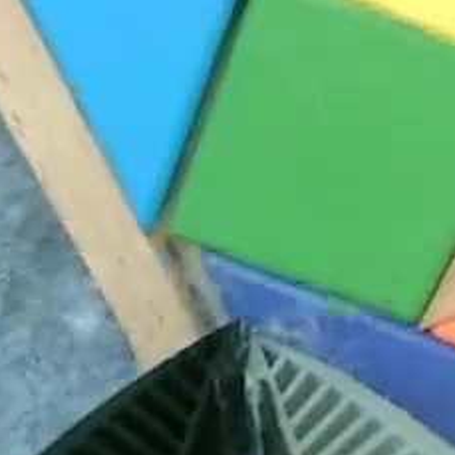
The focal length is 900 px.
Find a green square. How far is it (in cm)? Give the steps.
Position in the image: (356, 140)
Opposite edges: (300, 281), (400, 24)
Span in pixels = sqrt((400 - 300)^2 + (281 - 24)^2) = 276 px
Actual span ≈ 3.7 cm
Depth = focal length * actual span / span in pixels = 900 * 3.7 / 276 = 12.1 cm
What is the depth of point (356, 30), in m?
0.107
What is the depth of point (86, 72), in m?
0.112
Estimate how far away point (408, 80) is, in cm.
11.0
